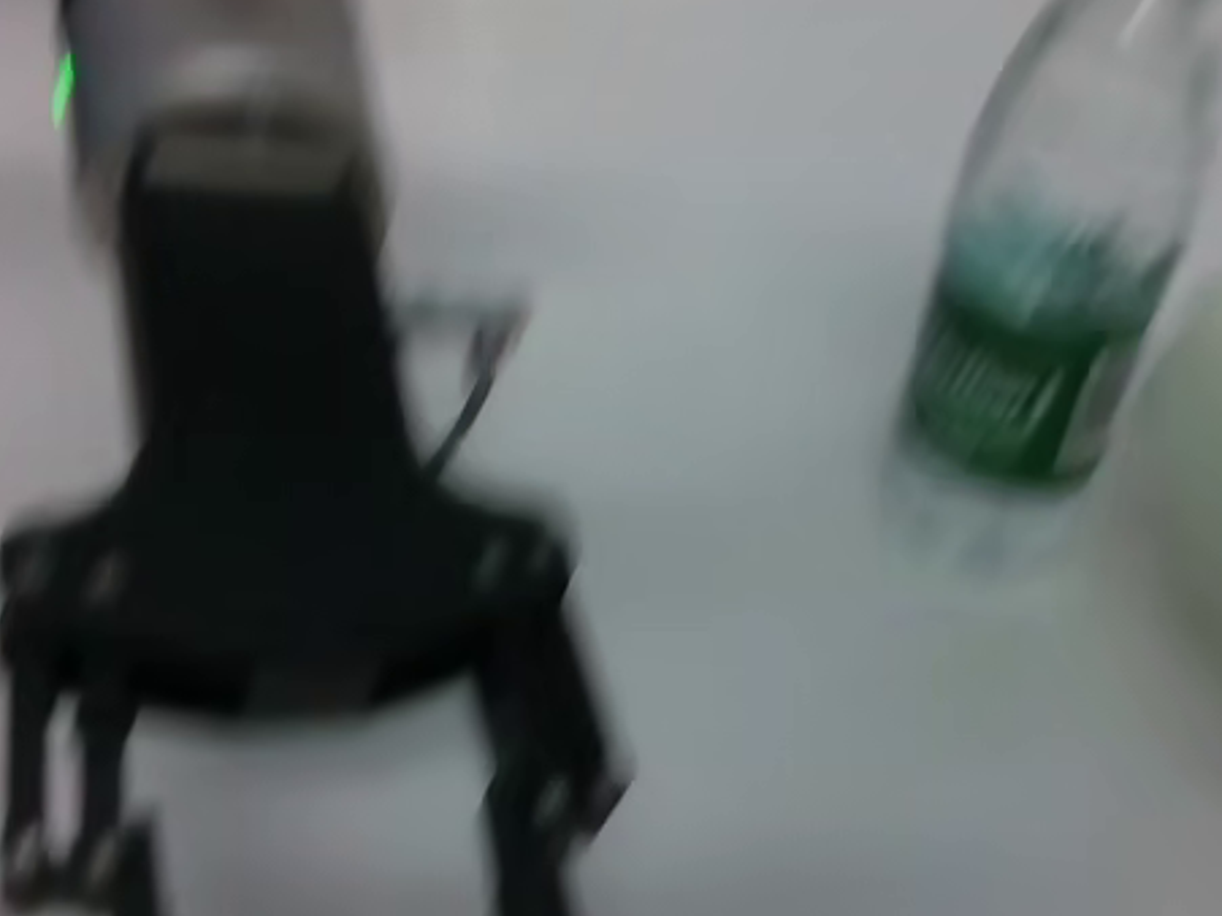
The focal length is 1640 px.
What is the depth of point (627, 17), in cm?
70.0
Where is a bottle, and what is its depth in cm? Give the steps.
Pixel: (1087, 155)
Edge pixels: (957, 192), (1175, 265)
Span in pixels = sqrt((1175 - 957)^2 + (265 - 192)^2) = 230 px
Real span: about 5.7 cm
Distance from the camera = focal length * real span / span in pixels = 1640 * 5.7 / 230 = 40.6 cm
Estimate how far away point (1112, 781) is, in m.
0.410
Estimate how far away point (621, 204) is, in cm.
58.5
